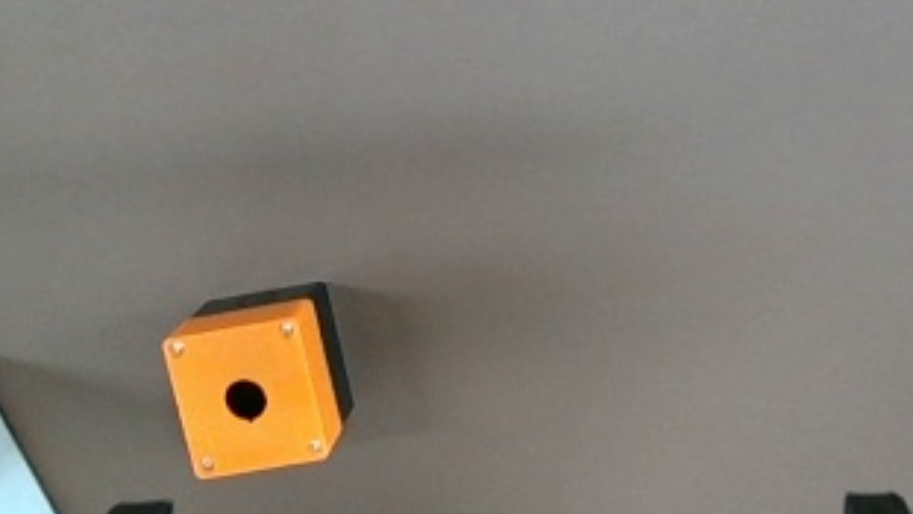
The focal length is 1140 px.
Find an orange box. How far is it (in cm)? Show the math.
Location: (256, 365)
Edge pixels: (240, 298), (276, 464)
Span in the image = √((276 − 240)² + (464 − 298)²) = 170 px
True span ≈ 9.0 cm
Distance from the camera = focal length × true span ÷ span in the image = 1140 × 9.0 ÷ 170 = 60.4 cm
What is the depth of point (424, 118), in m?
0.622
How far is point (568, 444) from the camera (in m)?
0.651
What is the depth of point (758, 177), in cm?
62.5
